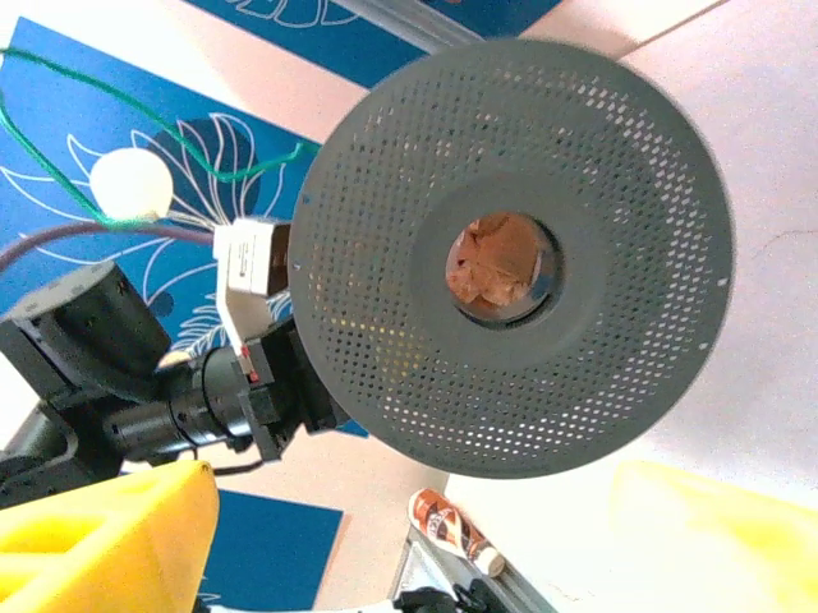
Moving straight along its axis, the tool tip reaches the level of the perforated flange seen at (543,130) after 15 centimeters.
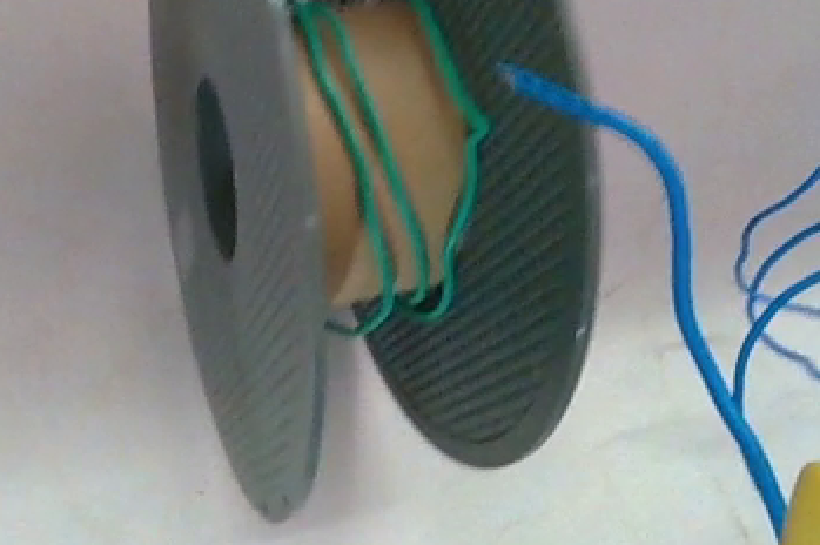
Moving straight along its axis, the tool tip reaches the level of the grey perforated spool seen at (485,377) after 14 centimeters.
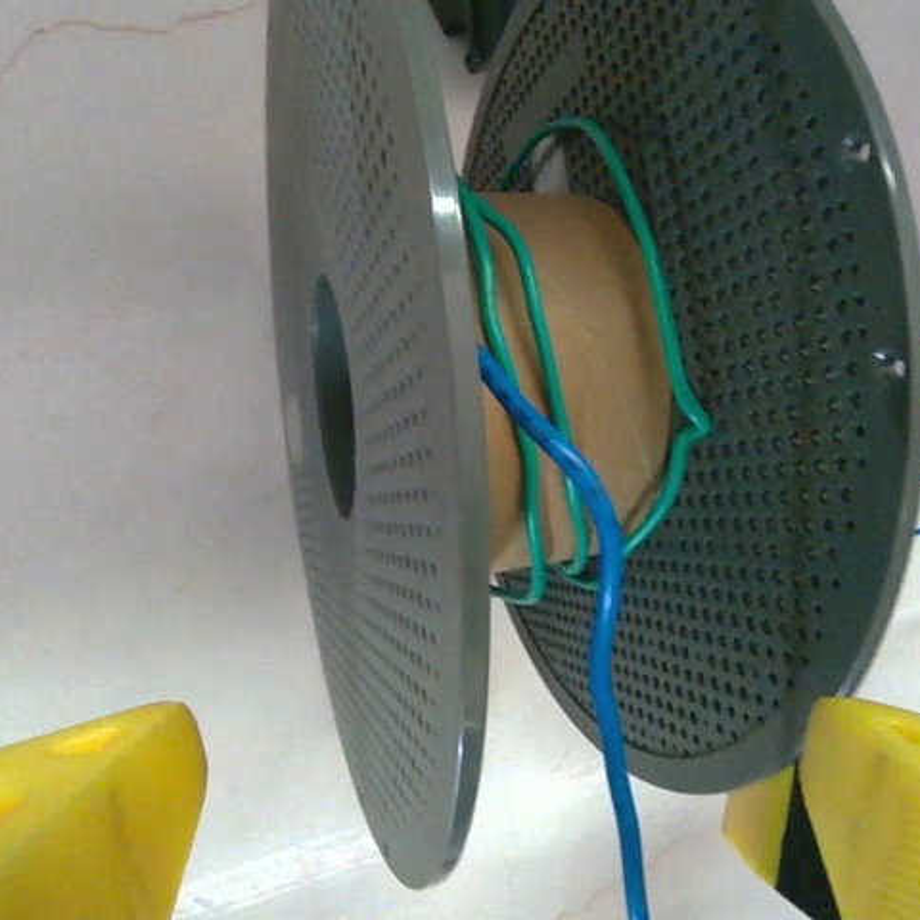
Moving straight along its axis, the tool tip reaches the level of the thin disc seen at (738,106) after 7 centimeters.
